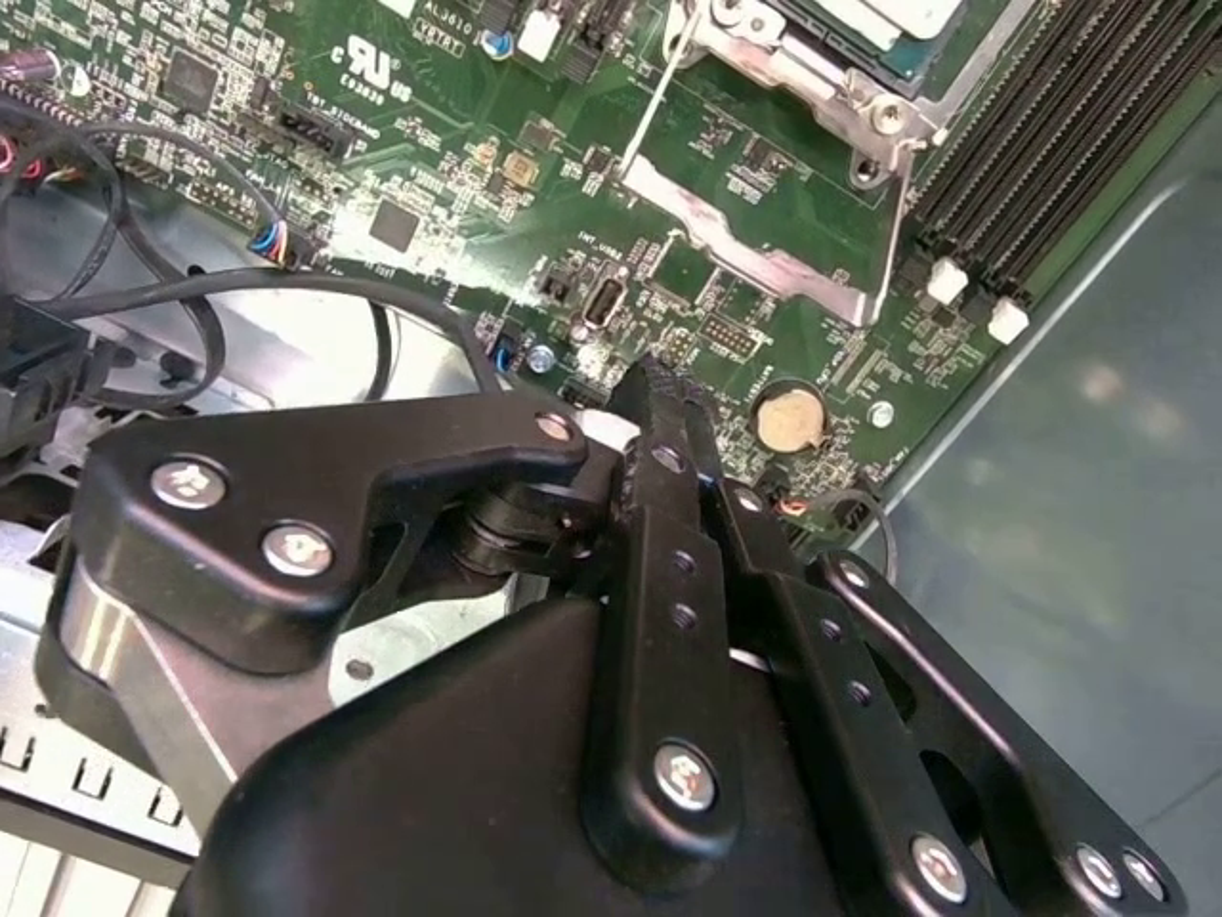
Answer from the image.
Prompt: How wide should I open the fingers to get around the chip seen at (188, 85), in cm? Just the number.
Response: 1.2

